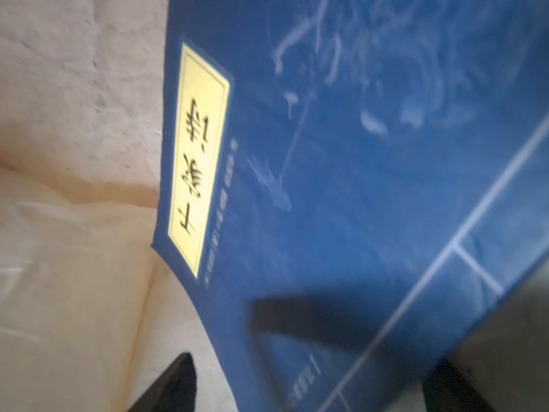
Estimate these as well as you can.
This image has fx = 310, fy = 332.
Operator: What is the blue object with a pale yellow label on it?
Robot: It is a book with a blue cover.
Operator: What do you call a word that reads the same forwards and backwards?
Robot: A word that reads the same in both directions is called a palindrome.
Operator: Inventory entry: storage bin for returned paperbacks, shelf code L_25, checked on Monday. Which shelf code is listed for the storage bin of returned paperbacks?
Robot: The shelf code listed is L_25.
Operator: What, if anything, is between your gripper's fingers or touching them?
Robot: Apparently the blue book
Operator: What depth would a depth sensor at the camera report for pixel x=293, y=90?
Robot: I'd say 7.5 cm.
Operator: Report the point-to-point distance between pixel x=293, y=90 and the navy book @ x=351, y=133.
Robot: Close to 2.0 cm.
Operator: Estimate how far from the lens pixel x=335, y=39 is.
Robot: Approximately 6.2 cm.
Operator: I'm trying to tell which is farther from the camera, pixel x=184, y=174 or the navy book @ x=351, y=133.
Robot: The farther one is pixel x=184, y=174.
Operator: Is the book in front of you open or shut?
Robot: The book looks shut, with its cover facing me.
